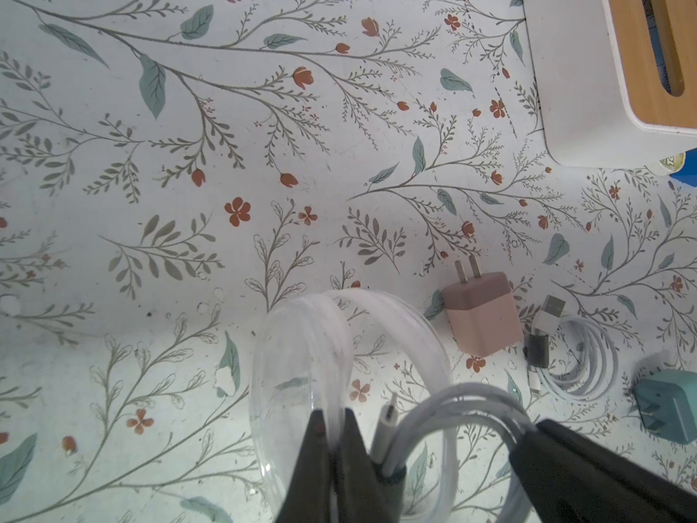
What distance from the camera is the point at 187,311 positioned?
0.166 metres

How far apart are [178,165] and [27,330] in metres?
0.112

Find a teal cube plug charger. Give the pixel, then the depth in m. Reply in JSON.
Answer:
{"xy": [674, 409], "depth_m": 0.235}

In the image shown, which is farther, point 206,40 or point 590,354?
point 590,354

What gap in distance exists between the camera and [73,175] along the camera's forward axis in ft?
0.520

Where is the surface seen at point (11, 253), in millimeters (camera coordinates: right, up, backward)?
(-177, 4, -147)

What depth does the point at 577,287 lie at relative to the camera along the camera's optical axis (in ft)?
0.810

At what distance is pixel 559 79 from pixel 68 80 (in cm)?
35.5

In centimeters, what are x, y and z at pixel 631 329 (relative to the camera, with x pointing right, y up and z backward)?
(24.0, -5.4, -25.7)

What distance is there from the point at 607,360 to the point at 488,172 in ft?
0.568

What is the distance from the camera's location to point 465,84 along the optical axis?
24.2 centimetres

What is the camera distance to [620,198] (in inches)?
10.80

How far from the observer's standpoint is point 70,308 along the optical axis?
0.151m

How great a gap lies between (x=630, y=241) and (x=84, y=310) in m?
0.413

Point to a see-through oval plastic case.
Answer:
(336, 308)

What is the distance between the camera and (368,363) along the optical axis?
19.0 cm

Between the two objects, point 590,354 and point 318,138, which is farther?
point 590,354

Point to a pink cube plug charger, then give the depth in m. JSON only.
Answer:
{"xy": [482, 316], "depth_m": 0.195}

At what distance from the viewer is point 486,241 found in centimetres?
22.8

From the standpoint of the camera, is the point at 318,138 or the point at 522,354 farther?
the point at 522,354
